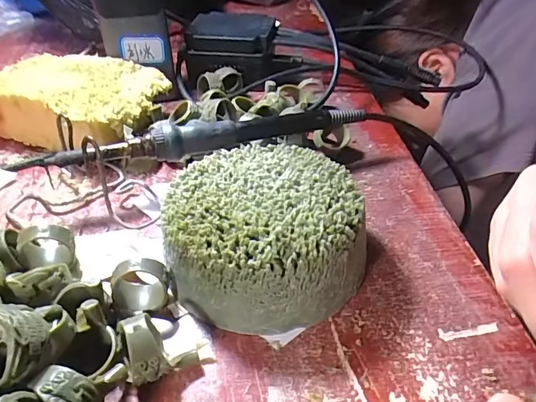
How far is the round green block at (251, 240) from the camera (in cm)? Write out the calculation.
Opposite edges: (162, 239), (366, 239)
True size ~ 10.9 cm
Size in the image = 366 - 162 = 204 px
Focal length ~ 420 px
Depth = focal length * true size / size in the image = 420 * 10.9 / 204 = 22.4 cm
